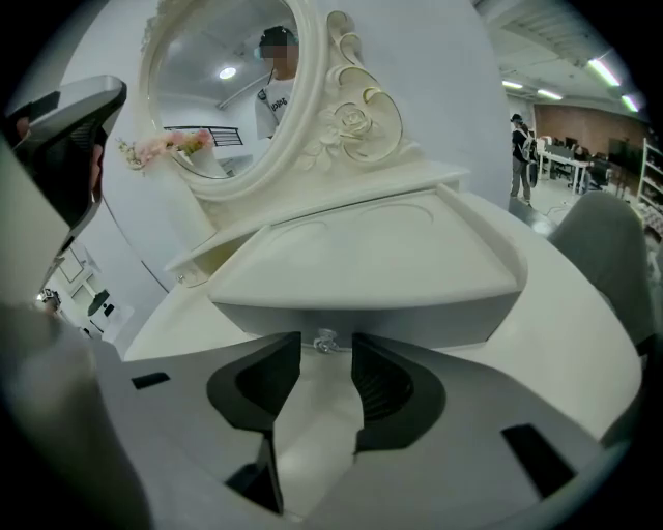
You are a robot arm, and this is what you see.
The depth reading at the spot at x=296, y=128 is 22.6cm.
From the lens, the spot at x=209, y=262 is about 33.7cm away.
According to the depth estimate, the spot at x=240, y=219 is 36.7cm from the camera.
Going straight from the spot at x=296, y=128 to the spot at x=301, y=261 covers 25.7cm.
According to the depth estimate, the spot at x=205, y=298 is 30.0cm from the camera.
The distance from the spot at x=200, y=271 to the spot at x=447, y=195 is 51.1cm.
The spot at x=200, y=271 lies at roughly 34.0cm from the camera.
